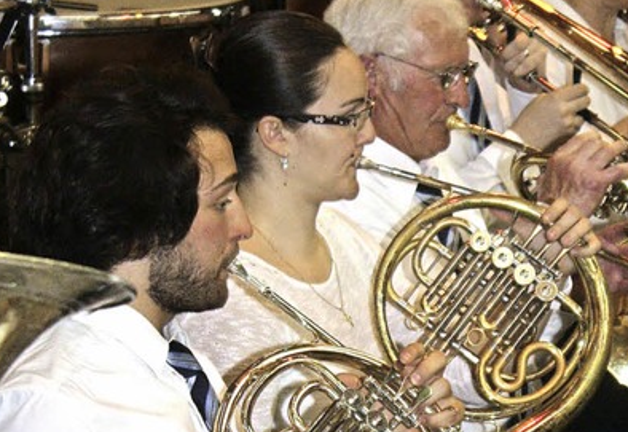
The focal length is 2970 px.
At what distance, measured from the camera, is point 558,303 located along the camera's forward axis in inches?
198

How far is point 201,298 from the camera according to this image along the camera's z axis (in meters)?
3.71

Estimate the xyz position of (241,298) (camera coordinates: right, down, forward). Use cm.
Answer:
(-11, 12, 445)

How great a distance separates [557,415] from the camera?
4528 millimetres

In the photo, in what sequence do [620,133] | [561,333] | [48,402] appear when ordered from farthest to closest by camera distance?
[620,133] > [561,333] > [48,402]

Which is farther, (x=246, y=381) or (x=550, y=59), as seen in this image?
(x=550, y=59)

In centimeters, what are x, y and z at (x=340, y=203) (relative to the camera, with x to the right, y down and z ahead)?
(5, -2, 545)

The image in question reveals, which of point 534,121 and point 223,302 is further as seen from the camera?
point 534,121

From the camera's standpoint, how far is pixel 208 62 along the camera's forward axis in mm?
4834

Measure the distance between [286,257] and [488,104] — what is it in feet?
6.29

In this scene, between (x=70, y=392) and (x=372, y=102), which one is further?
(x=372, y=102)

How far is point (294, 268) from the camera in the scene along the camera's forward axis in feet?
15.3

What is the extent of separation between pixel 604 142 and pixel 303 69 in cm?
69

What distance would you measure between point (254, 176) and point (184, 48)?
2.59m

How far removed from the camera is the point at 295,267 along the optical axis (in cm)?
468

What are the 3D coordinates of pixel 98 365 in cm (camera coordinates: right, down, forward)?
(-25, 17, 344)

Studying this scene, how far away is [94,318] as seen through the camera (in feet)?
11.6

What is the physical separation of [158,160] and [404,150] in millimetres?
1838

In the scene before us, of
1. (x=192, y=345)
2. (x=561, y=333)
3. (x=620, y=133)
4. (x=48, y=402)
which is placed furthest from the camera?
(x=620, y=133)

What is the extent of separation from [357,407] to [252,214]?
0.86 meters

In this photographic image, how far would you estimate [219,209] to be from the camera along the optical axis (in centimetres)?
383

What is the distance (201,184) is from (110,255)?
20cm

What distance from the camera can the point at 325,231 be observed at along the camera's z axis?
502 centimetres
